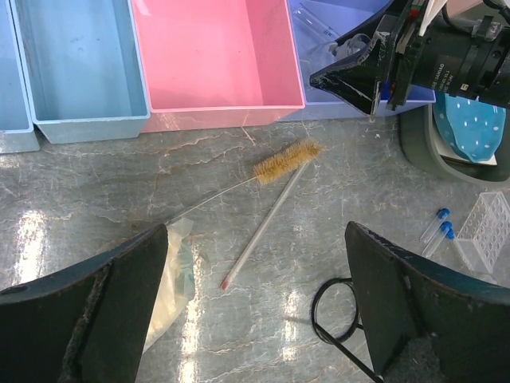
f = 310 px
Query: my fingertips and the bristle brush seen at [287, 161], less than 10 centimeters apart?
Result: no
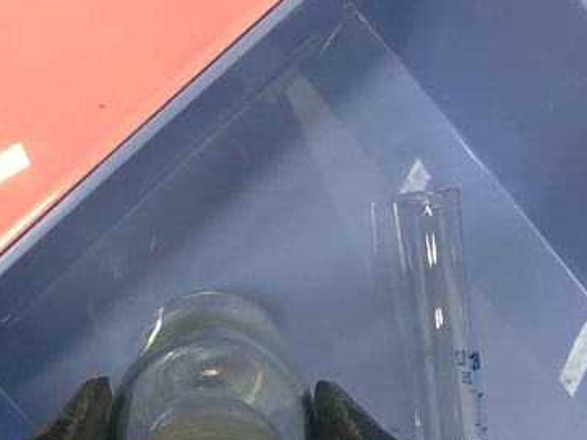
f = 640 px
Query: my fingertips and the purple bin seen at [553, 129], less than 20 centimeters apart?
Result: yes
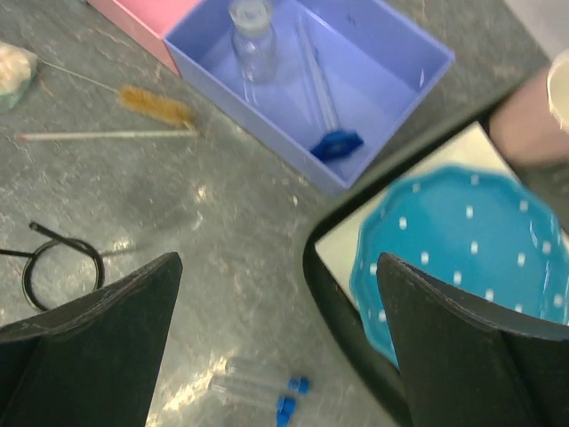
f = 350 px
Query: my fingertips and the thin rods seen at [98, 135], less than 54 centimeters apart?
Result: yes
